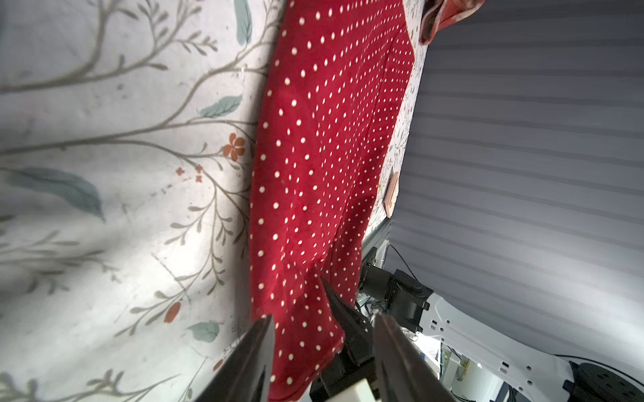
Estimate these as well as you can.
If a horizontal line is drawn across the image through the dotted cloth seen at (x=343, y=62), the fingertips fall below it.
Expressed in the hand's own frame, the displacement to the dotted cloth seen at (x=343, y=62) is 0.019 m right, 0.100 m up and 0.157 m forward.
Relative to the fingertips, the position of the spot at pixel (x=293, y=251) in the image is higher.
